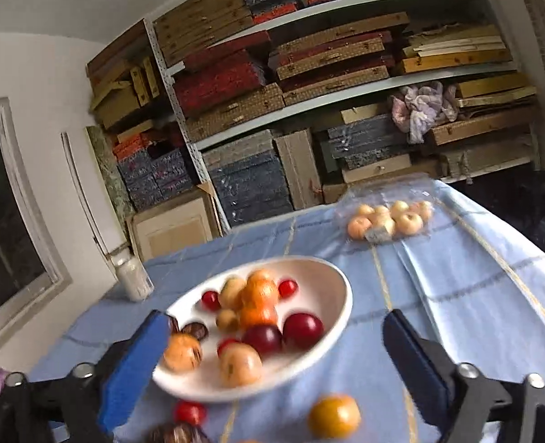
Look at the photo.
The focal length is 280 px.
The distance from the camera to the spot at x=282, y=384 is 23.1 centimeters.
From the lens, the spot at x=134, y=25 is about 131.7 centimeters away.
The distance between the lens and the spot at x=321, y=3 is 109.2 centimeters.
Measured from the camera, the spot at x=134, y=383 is 7.5 centimeters away.
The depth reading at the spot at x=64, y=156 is 129.4 centimeters.
